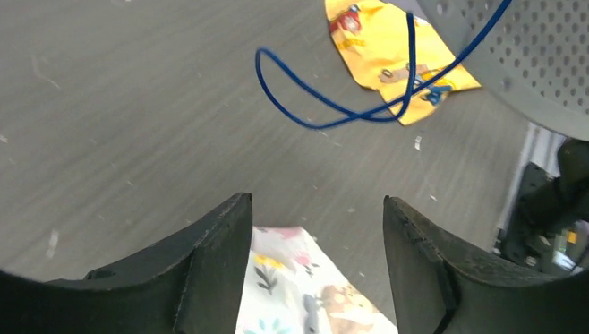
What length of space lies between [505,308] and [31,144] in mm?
449

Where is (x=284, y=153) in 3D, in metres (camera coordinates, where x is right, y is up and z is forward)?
(-0.011, 0.017, 0.473)

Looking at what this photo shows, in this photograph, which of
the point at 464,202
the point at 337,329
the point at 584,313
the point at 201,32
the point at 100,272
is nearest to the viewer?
the point at 584,313

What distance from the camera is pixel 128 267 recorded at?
0.084 meters

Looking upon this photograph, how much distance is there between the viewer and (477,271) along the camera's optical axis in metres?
0.074

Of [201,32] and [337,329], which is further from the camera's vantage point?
[201,32]

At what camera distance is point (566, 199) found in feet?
1.449

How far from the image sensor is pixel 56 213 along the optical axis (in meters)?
0.366

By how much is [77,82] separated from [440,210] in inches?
18.18

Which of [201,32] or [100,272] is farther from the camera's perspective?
[201,32]

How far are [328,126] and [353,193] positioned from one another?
10.2 cm

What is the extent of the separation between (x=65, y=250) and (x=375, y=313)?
0.930 ft

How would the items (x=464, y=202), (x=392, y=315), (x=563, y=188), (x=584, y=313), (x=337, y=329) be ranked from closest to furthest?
(x=584, y=313), (x=337, y=329), (x=392, y=315), (x=563, y=188), (x=464, y=202)

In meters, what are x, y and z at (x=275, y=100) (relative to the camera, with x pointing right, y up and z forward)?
(-0.024, 0.087, 0.511)

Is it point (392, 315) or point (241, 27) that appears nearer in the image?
point (392, 315)

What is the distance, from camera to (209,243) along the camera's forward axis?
9.9 cm

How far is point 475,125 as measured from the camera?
612 millimetres

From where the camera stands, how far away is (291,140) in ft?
1.603

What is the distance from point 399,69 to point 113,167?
443mm

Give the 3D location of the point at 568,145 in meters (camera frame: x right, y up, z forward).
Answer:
(0.334, 0.026, 0.443)

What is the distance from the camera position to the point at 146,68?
48.7 cm

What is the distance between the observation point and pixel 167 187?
40.9 centimetres

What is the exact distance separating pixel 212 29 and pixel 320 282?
0.387 m
